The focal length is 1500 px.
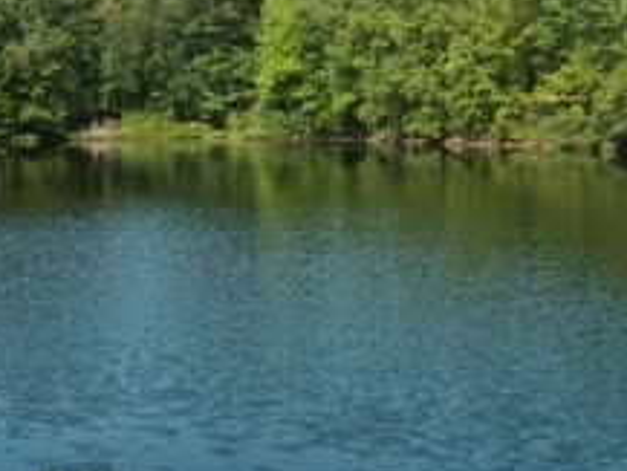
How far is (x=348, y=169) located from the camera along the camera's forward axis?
234ft

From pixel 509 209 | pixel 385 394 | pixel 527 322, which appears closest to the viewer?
pixel 385 394

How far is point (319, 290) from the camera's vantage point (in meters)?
30.7

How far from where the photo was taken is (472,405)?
20024 millimetres

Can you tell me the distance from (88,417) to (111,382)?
2.14 m

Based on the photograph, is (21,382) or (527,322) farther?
(527,322)

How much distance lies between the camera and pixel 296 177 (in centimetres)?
6518

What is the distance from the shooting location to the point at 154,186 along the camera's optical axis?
60197 mm

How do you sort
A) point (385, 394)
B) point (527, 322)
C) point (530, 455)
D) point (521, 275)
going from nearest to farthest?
point (530, 455), point (385, 394), point (527, 322), point (521, 275)

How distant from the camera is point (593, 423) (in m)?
19.1

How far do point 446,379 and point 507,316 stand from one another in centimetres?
559

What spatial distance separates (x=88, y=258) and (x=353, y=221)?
11.3m

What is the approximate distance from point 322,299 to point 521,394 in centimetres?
924

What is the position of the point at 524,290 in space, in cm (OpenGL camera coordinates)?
(420, -109, -3017)

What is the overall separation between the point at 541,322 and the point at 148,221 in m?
21.0

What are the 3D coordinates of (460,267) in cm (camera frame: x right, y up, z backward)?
(330, -71, -3384)

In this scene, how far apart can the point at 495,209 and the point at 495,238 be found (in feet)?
29.1

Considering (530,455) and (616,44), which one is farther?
(616,44)

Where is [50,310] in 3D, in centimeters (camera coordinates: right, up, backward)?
(-491, -140, -2794)

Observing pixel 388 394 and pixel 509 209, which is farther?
pixel 509 209

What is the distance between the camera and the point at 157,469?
55.7ft

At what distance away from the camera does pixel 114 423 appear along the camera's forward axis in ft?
62.9

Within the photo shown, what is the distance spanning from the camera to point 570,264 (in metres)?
34.1
